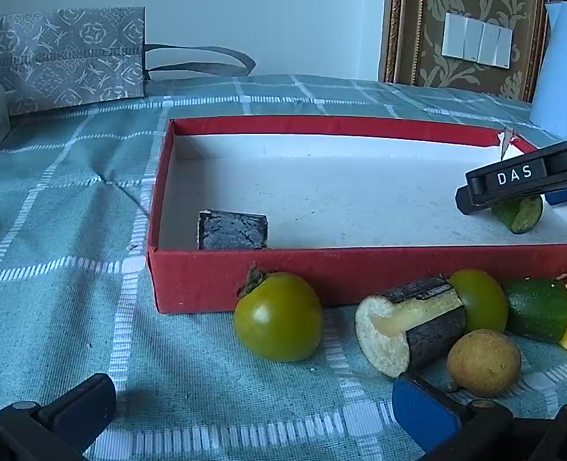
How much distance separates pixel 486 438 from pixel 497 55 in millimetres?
914

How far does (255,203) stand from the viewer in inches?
10.81

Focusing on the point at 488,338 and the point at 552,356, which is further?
the point at 552,356

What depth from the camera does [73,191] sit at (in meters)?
0.283

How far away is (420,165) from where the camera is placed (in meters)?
0.353

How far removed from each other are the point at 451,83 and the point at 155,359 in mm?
829

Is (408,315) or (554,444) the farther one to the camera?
(408,315)

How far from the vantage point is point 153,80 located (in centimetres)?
58.3

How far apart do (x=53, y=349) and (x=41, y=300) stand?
0.037 metres

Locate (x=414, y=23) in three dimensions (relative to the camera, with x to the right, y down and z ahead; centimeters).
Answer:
(24.8, -39.2, 71.8)

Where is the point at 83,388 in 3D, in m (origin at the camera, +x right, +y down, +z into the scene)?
(-0.058, 0.045, 0.110)

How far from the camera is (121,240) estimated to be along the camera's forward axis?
0.235 m

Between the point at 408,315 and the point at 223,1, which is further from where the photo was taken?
the point at 223,1

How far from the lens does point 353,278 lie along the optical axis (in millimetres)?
186

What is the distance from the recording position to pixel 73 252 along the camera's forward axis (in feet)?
0.722

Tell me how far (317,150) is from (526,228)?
0.575ft

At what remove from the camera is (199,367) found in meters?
0.162
